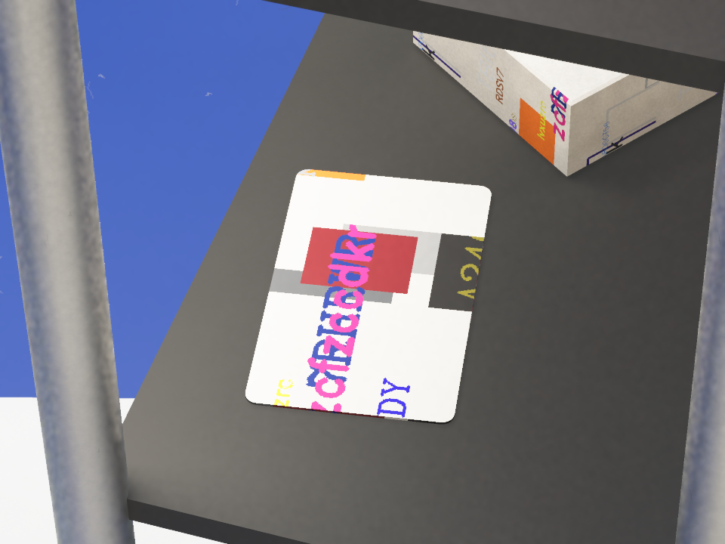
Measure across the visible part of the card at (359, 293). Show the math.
True size ≈ 5.4 cm
Edge pixels: (272, 279), (471, 312)
Size in the image = √((471 − 272)² + (312 − 279)²) = 202 px
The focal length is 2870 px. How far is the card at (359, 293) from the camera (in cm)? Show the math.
Depth = focal length × true size / size in the image = 2870 × 5.4 / 202 = 76.7 cm
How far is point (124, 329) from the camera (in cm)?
101.4
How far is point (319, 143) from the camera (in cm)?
79.9
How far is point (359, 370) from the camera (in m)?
0.740
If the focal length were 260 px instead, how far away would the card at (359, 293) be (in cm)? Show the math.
Depth = focal length × true size / size in the image = 260 × 5.4 / 202 = 7.0 cm
